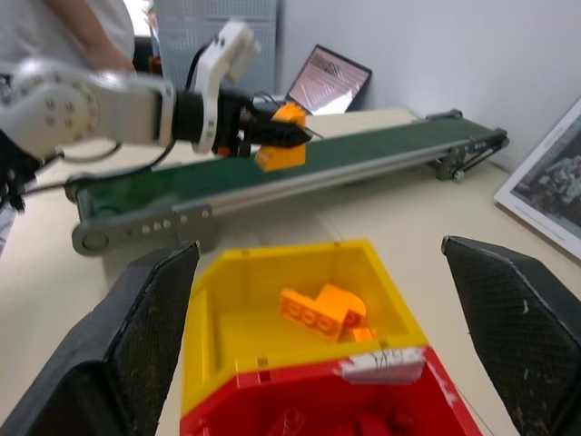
**Question:** Let me know the depth of the surface at (x=369, y=368). Answer in inches. Tell me briefly.
**Answer:** 9.1 inches.

**Question:** Could you estimate how far the surface at (x=241, y=287) is from the camera? Answer in inches. Tell me briefly.
**Answer:** It's roughly 13.6 inches from the lens.

**Question:** Distance of the surface at (x=190, y=202) from the lens? Answer in inches. Tell me briefly.
**Answer:** The depth is 15.3 inches.

**Question:** Range to the surface at (x=15, y=165)? Answer in inches. Tell me briefly.
**Answer:** It's 10.9 inches away.

**Question:** depth from camera for the surface at (x=181, y=375)
Answer in inches. Tell me briefly.
**Answer:** The camera is 11.2 inches from the surface at (x=181, y=375).

**Question:** Which is farther away in this picture, the surface at (x=543, y=415) or the surface at (x=265, y=406)? Tell me briefly.
**Answer:** My answer is the surface at (x=265, y=406).

